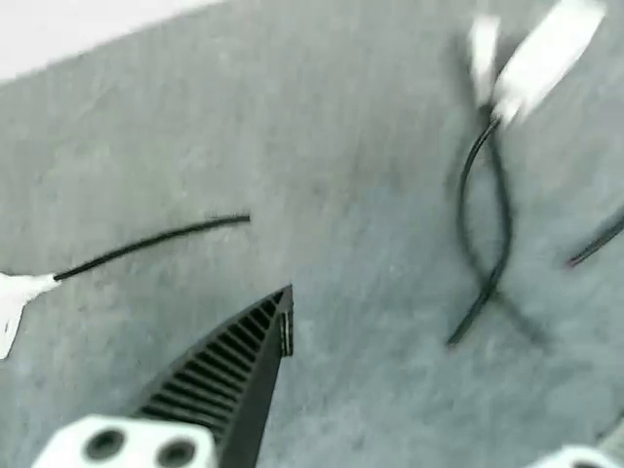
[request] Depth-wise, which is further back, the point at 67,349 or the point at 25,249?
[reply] The point at 25,249.
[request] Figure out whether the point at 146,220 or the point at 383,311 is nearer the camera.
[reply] The point at 383,311.
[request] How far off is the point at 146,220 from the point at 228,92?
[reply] 10.1cm.
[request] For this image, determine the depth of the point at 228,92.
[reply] 29.6cm.
